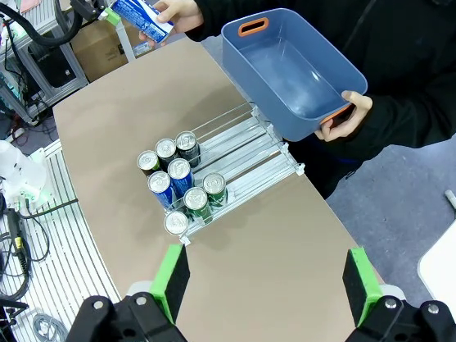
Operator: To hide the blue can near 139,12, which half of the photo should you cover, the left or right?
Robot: left
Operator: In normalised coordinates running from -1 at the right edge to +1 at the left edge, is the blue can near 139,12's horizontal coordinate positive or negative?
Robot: positive
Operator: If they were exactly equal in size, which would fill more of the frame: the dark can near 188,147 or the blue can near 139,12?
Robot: the blue can
